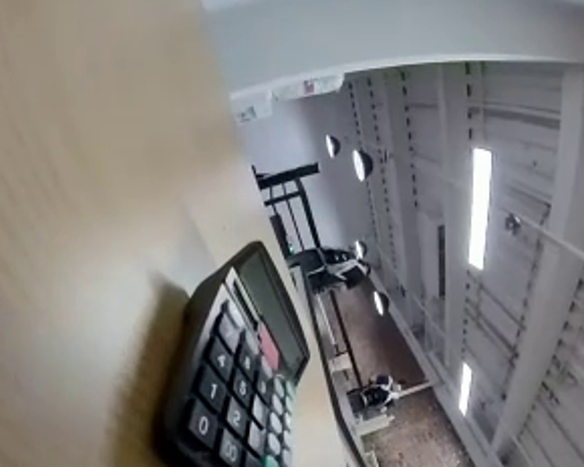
[request] What's the z-distance of the point at [266, 304] from the camera, in inches? Return JSON.
[reply] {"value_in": 7.7}
[request] I'd like to know the distance between the point at [502, 85] and the point at [188, 180]. Measure in inches. Return JSON.
[reply] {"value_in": 132.6}
[request] How far is the point at [544, 351] from me, looking through this camera, in inches? Return JSON.
[reply] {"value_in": 90.0}
[request] what is distance between the point at [544, 351] and the point at [266, 304]
Measure in inches. Return JSON.
[reply] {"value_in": 138.5}
